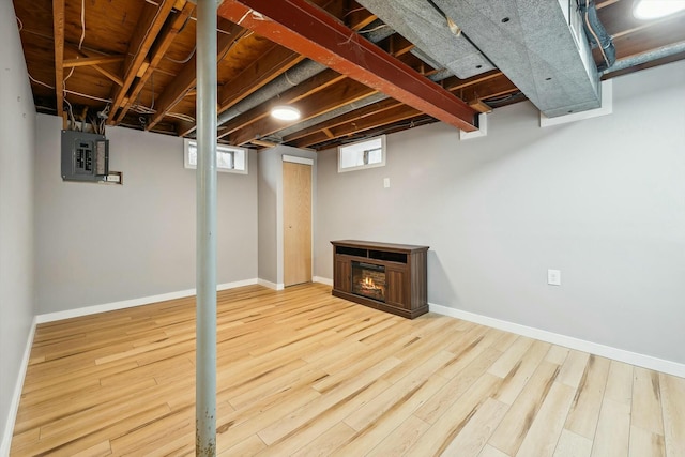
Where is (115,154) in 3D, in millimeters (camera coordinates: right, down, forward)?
(-2969, -964, 3752)

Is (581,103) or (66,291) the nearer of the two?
(581,103)

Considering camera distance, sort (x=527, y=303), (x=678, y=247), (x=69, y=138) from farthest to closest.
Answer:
(x=69, y=138), (x=527, y=303), (x=678, y=247)

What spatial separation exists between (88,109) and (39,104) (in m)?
0.42

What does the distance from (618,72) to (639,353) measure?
2.30 meters

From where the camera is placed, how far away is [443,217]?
3525 millimetres

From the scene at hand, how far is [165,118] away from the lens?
4008mm

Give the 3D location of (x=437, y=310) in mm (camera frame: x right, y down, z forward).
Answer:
(1178, 1025, 3574)

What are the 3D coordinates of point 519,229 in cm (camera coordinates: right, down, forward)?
(182, 1, 295)

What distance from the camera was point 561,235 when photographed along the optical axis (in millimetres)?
2693

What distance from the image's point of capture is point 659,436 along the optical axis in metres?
1.60

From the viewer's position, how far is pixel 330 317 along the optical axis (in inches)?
135

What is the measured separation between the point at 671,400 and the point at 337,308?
291cm

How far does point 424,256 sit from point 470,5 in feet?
8.86

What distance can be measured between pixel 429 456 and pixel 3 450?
2.11 meters

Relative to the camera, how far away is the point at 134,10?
1930 mm

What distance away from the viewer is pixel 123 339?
2.83 meters

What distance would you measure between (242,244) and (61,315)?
2368 millimetres

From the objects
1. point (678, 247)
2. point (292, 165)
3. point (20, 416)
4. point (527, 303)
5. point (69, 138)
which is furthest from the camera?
point (292, 165)

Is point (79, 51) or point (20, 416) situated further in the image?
point (79, 51)

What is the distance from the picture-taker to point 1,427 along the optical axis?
4.63ft

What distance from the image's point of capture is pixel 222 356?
249 centimetres

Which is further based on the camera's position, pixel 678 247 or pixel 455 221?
pixel 455 221
